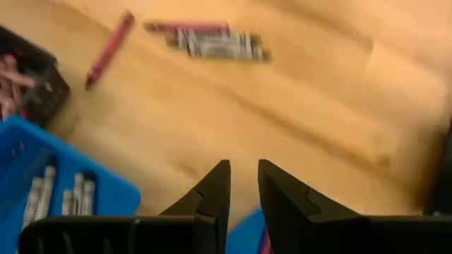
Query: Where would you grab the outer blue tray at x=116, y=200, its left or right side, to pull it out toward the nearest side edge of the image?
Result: left
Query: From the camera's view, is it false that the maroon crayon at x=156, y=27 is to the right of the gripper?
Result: yes
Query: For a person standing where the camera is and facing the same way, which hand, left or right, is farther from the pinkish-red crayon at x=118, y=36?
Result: right
